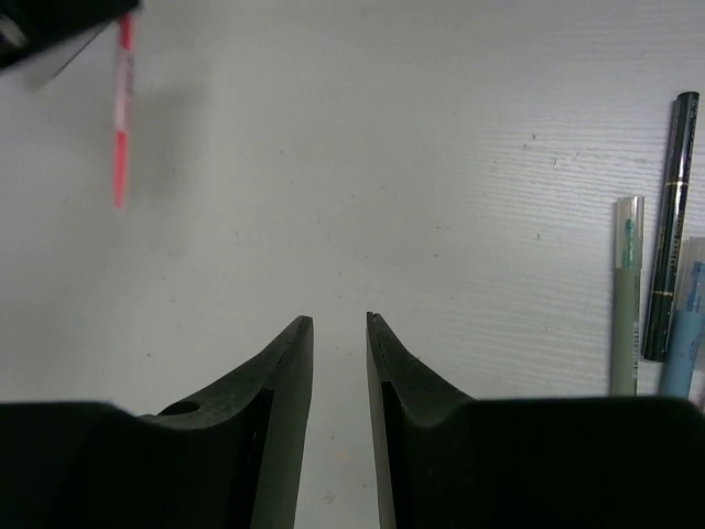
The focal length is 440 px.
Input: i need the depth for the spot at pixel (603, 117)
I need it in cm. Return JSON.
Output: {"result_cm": 24.3}
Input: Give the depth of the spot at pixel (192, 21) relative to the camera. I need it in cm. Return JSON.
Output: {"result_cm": 34.3}
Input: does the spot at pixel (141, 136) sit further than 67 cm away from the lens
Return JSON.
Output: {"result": false}
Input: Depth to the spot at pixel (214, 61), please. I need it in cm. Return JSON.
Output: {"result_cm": 33.4}
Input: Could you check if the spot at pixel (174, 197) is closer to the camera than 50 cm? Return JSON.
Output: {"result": true}
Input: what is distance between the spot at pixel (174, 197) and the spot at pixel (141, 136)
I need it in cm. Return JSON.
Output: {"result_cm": 6.5}
